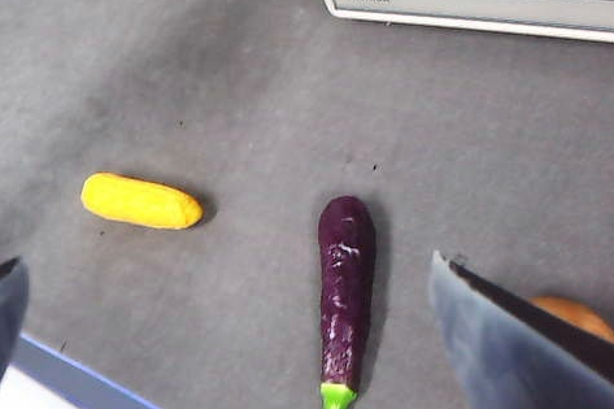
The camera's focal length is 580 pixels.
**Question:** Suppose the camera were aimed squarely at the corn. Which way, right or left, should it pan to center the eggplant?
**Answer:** Right

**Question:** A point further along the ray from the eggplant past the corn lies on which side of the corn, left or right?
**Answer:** Left

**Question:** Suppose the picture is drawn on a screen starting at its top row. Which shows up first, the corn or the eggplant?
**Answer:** The corn

